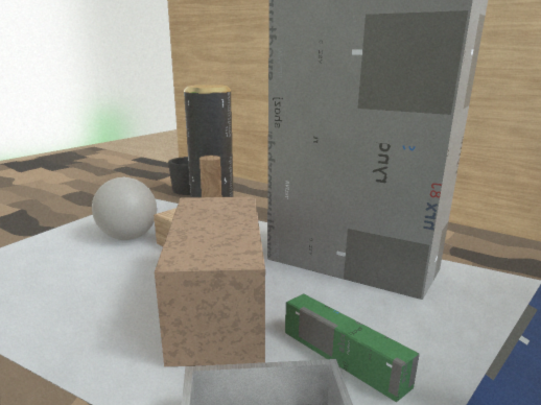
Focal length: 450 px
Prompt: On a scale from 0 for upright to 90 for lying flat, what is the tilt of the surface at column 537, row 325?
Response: 25°

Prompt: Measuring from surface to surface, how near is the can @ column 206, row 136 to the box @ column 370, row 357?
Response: 26.5 cm

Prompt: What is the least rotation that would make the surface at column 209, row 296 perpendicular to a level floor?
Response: 0°

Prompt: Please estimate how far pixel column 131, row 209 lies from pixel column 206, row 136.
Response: 14.2 cm

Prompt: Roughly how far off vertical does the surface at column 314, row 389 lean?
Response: 0°

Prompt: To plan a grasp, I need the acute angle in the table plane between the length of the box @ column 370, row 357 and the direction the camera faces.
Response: 43°

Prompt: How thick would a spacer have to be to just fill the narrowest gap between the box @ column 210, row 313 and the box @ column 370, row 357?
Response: 1.5 cm

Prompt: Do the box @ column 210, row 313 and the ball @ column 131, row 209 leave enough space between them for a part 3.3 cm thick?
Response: yep

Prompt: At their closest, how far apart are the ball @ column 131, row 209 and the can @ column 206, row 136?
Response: 8.6 cm

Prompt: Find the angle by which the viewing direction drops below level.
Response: 18°

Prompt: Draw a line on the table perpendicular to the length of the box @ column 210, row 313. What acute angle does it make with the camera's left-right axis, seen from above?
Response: 5°

